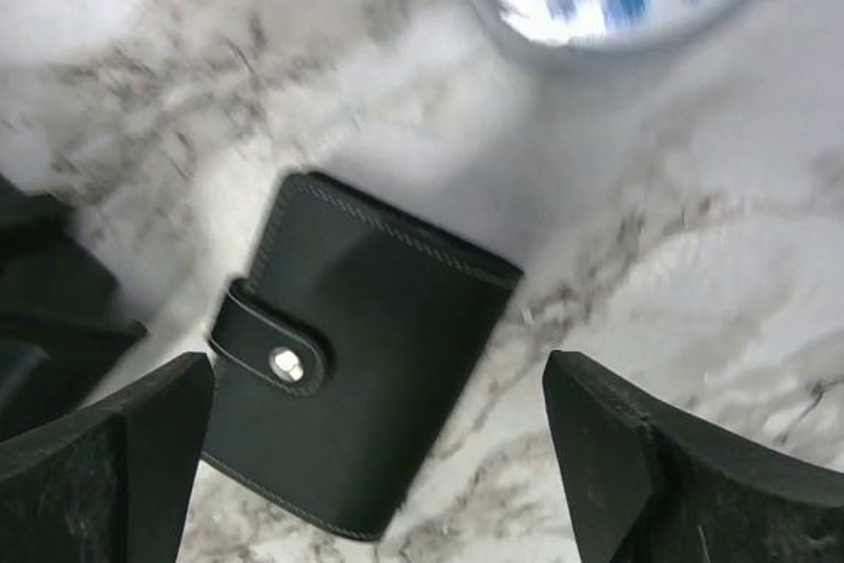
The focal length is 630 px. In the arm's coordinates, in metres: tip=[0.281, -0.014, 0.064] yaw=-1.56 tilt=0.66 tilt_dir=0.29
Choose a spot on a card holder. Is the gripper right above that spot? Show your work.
Card holder: pixel (359, 315)
Going straight down, the gripper lands at: (408, 322)
Error right in the picture ≈ -0.014 m
Error up in the picture ≈ 0.001 m
Picture right, in the arm's axes = (cos(yaw), sin(yaw)) = (cos(-1.56), sin(-1.56)) = (0.011, -1.000)
Picture up, in the arm's axes = (-sin(yaw), cos(yaw)) = (1.000, 0.011)
Move = error right × picture right + error up × picture up = -0.014 × (0.011, -1.000) + 0.001 × (1.000, 0.011) = (0.001, 0.014) m
Goal = tip + move = (0.281, -0.014) + (0.001, 0.014) = (0.282, 0.000) m
Distance to move = √(0.001² + 0.014²) = 0.014 m
Lined up (within 0.02 m)? 0.014 < 0.02, so yes
